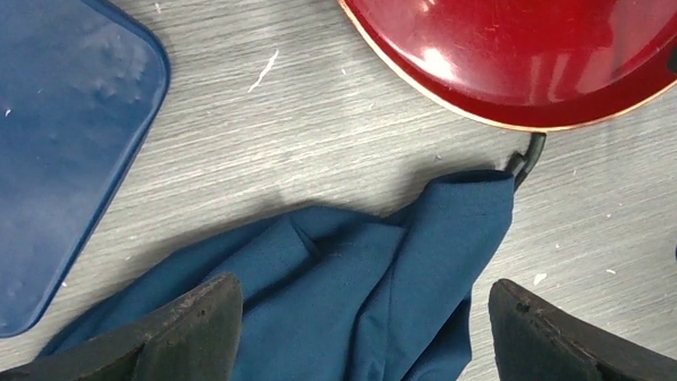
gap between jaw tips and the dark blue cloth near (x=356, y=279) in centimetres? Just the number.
13.1

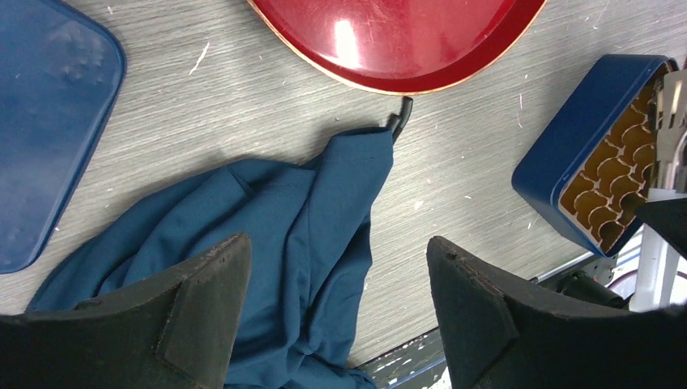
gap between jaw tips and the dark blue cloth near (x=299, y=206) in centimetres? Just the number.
13.7

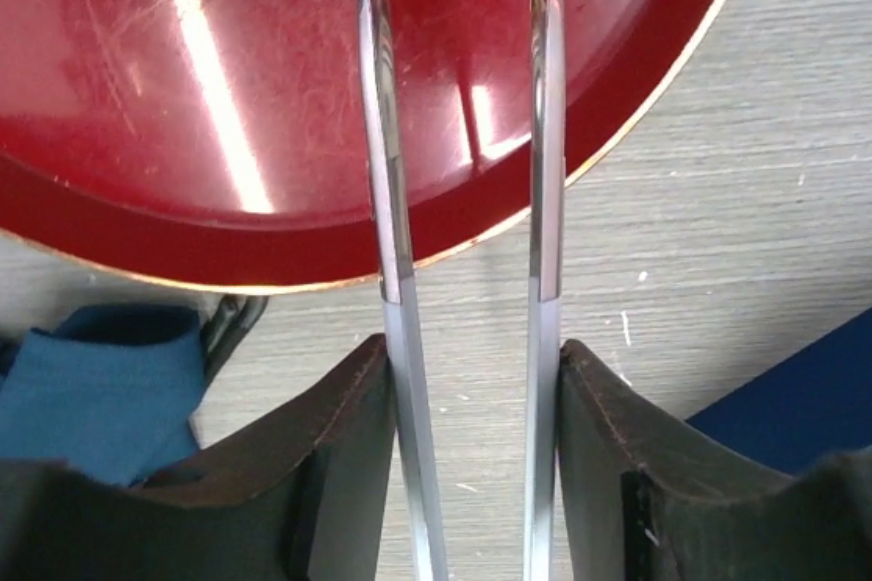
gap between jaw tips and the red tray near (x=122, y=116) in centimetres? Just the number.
15.0

